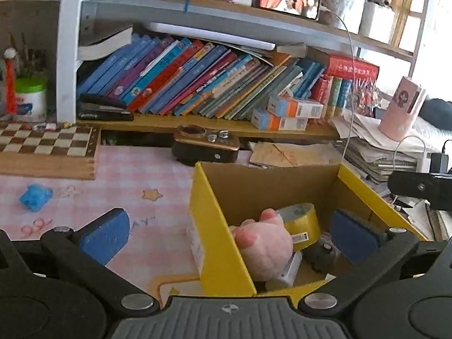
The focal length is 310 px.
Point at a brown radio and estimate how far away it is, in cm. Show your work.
Pixel: (206, 145)
Edges: (173, 142), (238, 152)
Span in pixels = sqrt((238 - 173)^2 + (152 - 142)^2) = 66 px
Real span ≈ 13.0 cm
Depth = focal length * real span / span in pixels = 310 * 13.0 / 66 = 61.1 cm
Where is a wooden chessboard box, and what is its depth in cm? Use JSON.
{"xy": [31, 146], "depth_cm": 47.7}
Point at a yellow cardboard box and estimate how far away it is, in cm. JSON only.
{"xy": [218, 235], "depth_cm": 29.9}
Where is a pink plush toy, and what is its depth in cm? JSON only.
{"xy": [267, 245], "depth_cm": 32.2}
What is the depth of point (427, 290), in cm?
5.7
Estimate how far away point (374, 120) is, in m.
0.833
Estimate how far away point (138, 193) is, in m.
0.509
